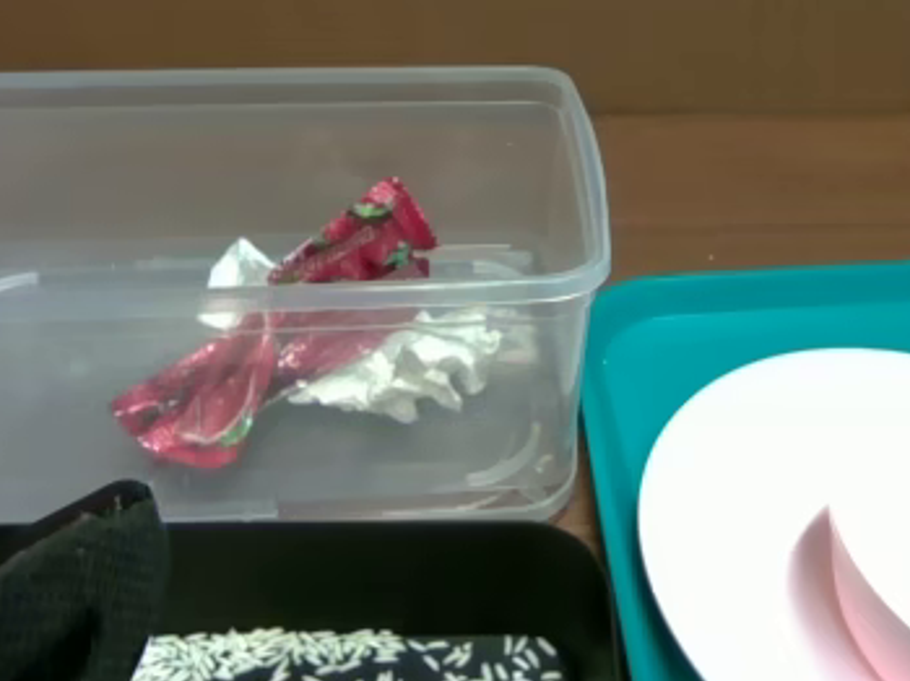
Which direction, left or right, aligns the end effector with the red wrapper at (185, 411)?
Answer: Left.
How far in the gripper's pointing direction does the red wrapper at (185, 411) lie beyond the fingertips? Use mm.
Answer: 145 millimetres.
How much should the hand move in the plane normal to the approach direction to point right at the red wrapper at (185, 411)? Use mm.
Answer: Left by 123 millimetres and down by 98 millimetres.
